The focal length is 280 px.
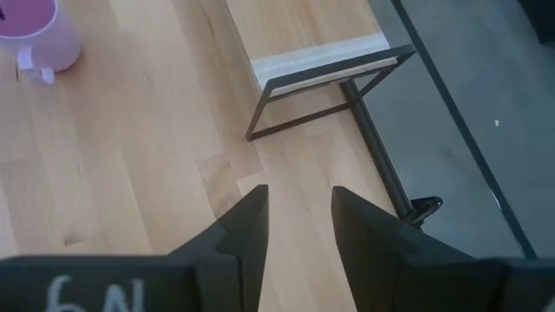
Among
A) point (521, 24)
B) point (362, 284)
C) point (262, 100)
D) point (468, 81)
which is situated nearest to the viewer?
point (362, 284)

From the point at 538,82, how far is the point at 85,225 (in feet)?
8.579

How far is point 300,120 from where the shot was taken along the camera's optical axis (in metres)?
0.478

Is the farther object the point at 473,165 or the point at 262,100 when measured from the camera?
the point at 473,165

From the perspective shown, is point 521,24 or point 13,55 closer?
point 13,55

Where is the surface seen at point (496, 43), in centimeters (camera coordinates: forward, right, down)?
(189.2, 149.0, -76.2)

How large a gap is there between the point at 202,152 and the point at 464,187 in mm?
1596

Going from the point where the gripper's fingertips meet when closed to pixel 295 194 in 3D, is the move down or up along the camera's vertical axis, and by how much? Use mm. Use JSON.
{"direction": "down", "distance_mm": 42}

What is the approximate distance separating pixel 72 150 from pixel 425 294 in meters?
0.450

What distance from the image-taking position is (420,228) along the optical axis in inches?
18.18

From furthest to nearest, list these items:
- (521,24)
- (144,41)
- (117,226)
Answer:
(521,24) → (144,41) → (117,226)

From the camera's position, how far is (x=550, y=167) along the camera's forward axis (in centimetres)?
172.6

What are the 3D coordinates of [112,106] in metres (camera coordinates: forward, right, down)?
(0.408, -0.241, -0.072)

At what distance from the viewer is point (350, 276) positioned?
8.7cm

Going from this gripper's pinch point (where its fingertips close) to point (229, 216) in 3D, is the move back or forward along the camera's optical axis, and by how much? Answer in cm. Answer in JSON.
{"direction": "back", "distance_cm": 3.2}

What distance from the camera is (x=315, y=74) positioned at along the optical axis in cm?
30.1

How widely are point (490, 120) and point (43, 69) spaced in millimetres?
2093

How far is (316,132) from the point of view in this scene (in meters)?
0.482

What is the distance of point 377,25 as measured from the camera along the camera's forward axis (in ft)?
1.245

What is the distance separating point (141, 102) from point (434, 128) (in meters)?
1.597

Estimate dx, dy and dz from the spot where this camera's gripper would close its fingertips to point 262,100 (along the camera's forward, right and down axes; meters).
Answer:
(0.210, -0.028, -0.082)

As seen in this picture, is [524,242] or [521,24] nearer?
[524,242]

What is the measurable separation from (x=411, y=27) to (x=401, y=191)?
1.642m

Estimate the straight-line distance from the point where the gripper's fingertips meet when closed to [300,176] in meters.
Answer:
0.345

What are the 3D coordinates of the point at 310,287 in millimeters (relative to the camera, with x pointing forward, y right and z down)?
(412, 48, 194)

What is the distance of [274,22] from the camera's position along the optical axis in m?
0.334

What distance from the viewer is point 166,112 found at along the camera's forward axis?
425mm
